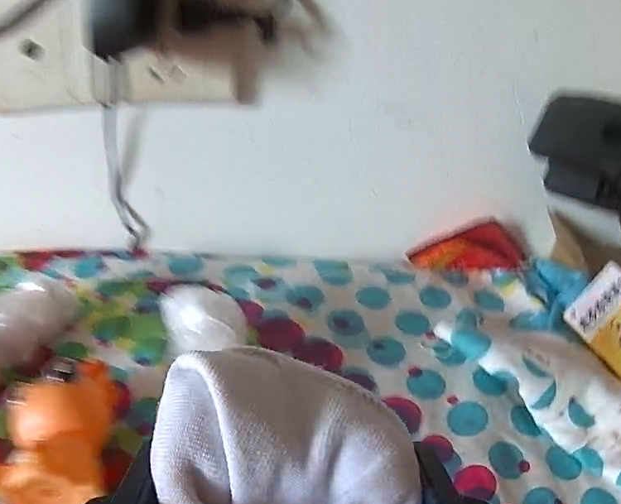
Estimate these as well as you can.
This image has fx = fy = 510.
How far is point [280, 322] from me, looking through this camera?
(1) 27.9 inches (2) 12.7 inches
(2) 12.7 inches
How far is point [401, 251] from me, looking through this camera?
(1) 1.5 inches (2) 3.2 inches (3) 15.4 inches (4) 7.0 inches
(3) 15.4 inches
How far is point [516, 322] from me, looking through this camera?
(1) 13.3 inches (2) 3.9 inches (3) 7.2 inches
(1) 13.3 inches
